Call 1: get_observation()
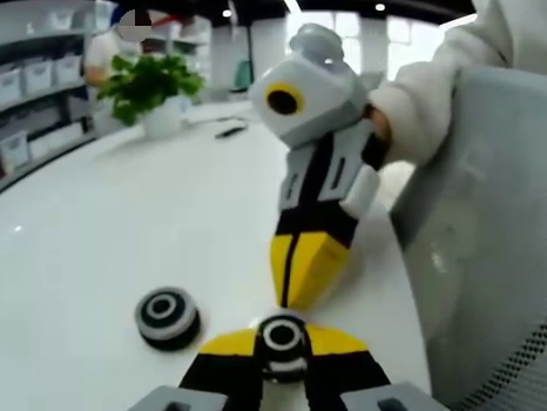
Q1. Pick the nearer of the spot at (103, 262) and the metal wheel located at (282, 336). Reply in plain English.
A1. The metal wheel located at (282, 336).

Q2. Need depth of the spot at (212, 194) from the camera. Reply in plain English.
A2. Approximately 0.32 m.

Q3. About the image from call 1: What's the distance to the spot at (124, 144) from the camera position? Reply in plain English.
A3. That's 0.75 m.

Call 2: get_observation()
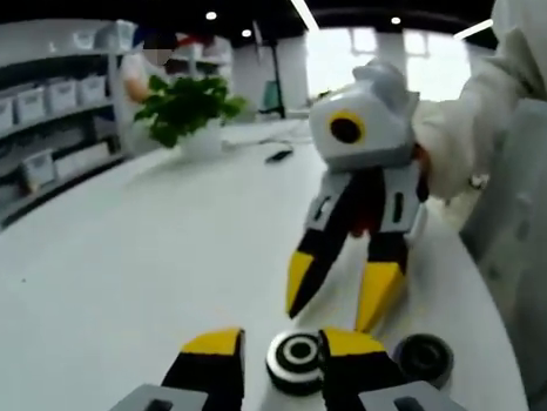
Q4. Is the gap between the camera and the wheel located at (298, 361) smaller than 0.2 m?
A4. yes

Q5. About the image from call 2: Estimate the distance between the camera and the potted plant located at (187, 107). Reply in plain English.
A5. 0.66 m.

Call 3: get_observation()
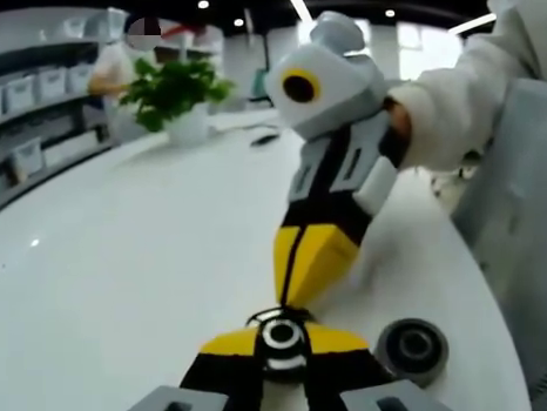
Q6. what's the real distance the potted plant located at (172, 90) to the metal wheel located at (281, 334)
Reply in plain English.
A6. approx 0.71 m

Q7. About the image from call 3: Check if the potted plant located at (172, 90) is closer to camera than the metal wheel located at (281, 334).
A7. no

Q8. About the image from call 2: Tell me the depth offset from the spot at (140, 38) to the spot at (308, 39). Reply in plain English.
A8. My estimate is 1.78 m.

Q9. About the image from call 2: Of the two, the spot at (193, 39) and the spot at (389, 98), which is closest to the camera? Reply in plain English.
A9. The spot at (389, 98), I think.

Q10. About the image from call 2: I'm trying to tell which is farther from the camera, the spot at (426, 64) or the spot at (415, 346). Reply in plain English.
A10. Probably the spot at (426, 64).

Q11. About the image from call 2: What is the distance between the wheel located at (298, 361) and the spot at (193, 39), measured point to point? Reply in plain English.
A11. It comes to 4.35 m.

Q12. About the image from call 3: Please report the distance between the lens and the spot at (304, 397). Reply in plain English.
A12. 0.10 m or so.

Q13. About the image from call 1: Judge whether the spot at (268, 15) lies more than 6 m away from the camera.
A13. no

